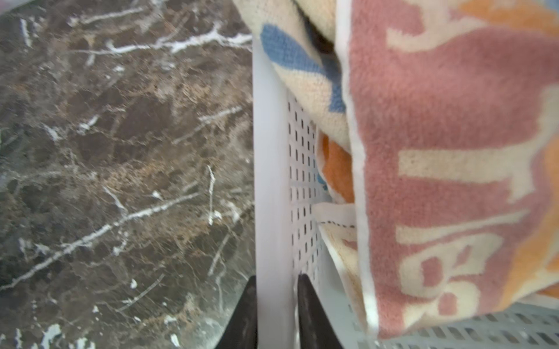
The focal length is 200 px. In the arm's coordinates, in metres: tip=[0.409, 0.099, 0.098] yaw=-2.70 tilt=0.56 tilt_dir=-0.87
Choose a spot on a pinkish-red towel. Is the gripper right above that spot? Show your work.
Pinkish-red towel: at (453, 121)
Spot straight below the gripper: (276, 286)
Offset right in the image ≈ 0.063 m
Offset up in the image ≈ 0.065 m
Image right, in the arm's axes = (cos(yaw), sin(yaw)) = (cos(-2.70), sin(-2.70)) = (-0.904, -0.427)
Image up, in the arm's axes = (-sin(yaw), cos(yaw)) = (0.427, -0.904)
Move = offset right * image right + offset up * image up = 0.063 * (-0.904, -0.427) + 0.065 * (0.427, -0.904) = (-0.029, -0.086) m
Goal = tip + move = (0.409, 0.099) + (-0.029, -0.086) = (0.380, 0.013) m
Distance to move = sqrt((-0.029)^2 + (-0.086)^2) = 0.091 m
Lined up (within 0.02 m)? 0.091 >= 0.02, so no
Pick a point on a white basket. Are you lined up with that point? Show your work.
White basket: at (269, 181)
Spot straight below the gripper: (276, 286)
Offset right in the image ≈ -0.001 m
Offset up in the image ≈ 0.047 m
Image right, in the arm's axes = (cos(yaw), sin(yaw)) = (cos(-2.70), sin(-2.70)) = (-0.904, -0.427)
Image up, in the arm's axes = (-sin(yaw), cos(yaw)) = (0.427, -0.904)
Move = offset right * image right + offset up * image up = -0.001 * (-0.904, -0.427) + 0.047 * (0.427, -0.904) = (0.021, -0.042) m
Goal = tip + move = (0.409, 0.099) + (0.021, -0.042) = (0.430, 0.057) m
Distance to move = sqrt(0.021^2 + (-0.042)^2) = 0.047 m
Lined up (within 0.02 m)? 0.047 >= 0.02, so no
